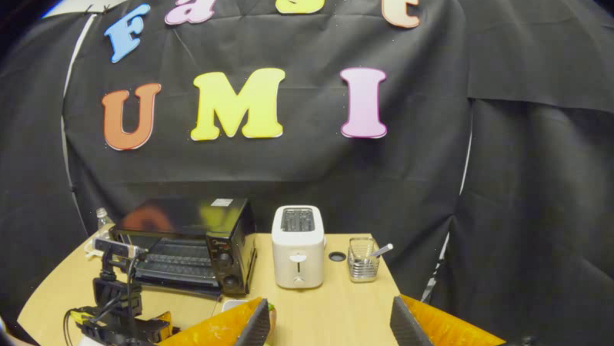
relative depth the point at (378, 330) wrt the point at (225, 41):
-42.7 cm
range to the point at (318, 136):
87.7 cm
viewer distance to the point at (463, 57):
76.3 cm
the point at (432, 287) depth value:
99.3 cm
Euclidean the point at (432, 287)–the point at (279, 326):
94.8 cm
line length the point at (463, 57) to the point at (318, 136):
73.2 cm
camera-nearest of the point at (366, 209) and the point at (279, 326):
the point at (279, 326)
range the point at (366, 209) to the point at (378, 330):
58.3 cm
